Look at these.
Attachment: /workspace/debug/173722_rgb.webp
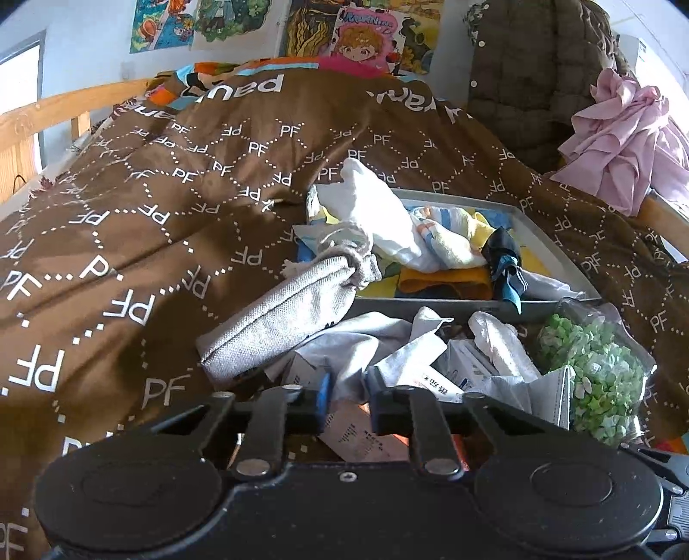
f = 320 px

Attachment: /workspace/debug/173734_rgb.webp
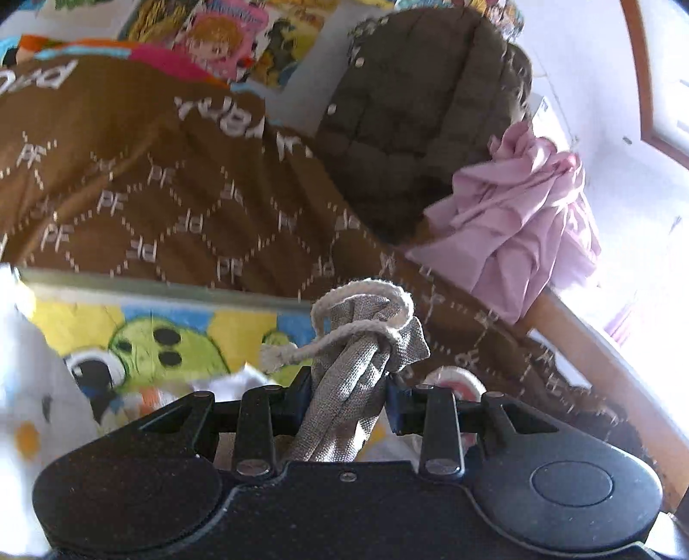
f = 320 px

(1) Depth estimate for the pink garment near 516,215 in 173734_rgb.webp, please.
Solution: Roughly 41.3 cm.
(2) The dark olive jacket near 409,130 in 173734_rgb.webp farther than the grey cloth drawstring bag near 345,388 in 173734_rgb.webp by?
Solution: 48.7 cm behind.
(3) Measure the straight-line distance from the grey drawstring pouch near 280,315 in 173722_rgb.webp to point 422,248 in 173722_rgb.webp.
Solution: It comes to 16.2 cm.
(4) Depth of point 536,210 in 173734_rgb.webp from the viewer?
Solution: Point 536,210 in 173734_rgb.webp sits about 42.9 cm away.
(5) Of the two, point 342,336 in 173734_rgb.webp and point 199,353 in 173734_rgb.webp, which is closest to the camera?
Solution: Looks like point 342,336 in 173734_rgb.webp.
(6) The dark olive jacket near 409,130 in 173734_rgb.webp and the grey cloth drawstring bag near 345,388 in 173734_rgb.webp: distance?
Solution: That's roughly 63.0 cm.
